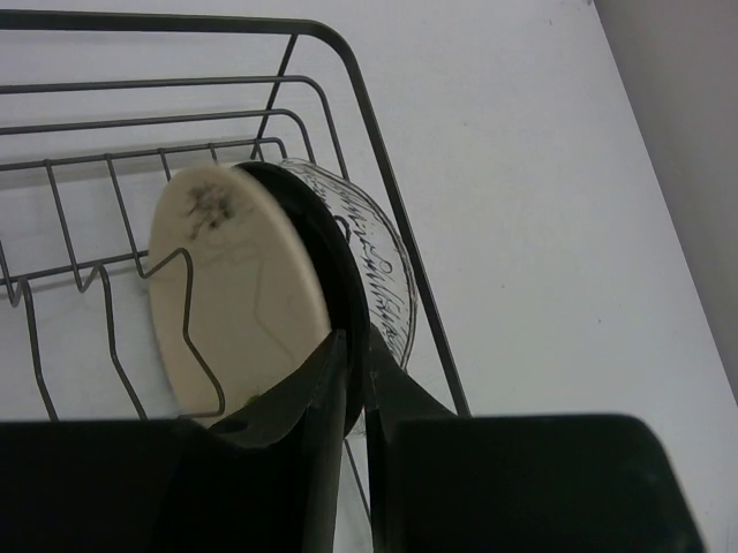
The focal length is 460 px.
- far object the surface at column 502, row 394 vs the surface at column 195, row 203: The surface at column 502, row 394
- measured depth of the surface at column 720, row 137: 20.3 inches
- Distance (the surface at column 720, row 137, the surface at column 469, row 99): 12.5 inches
